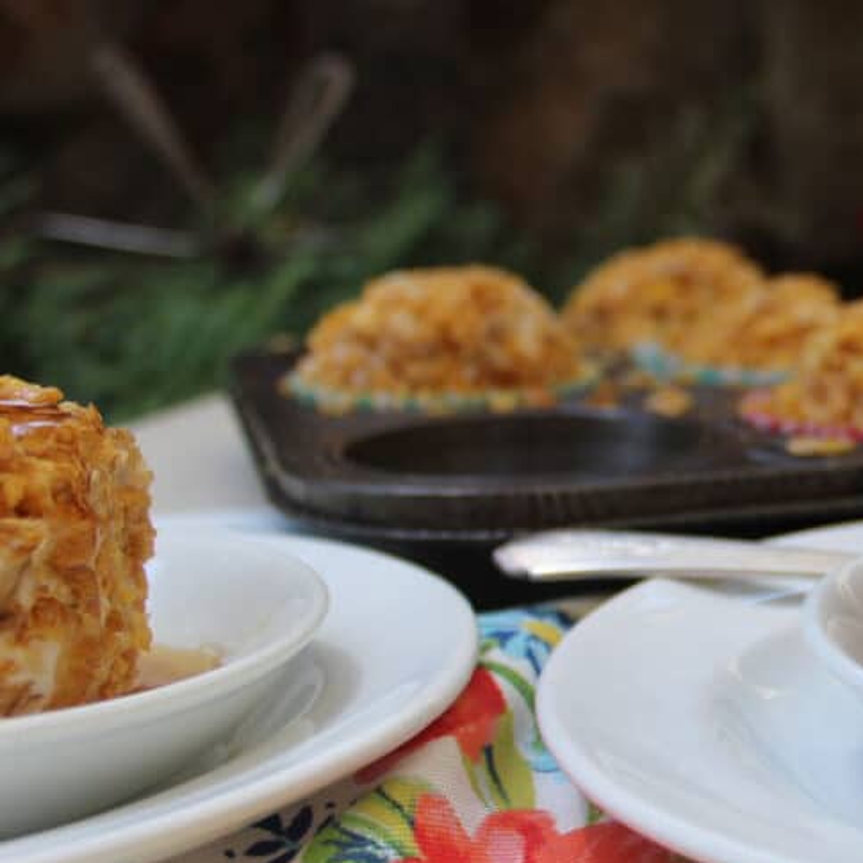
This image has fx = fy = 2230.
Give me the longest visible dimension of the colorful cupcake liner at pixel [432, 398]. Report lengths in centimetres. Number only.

8.7

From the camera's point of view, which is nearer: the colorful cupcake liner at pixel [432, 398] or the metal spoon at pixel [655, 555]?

metal spoon

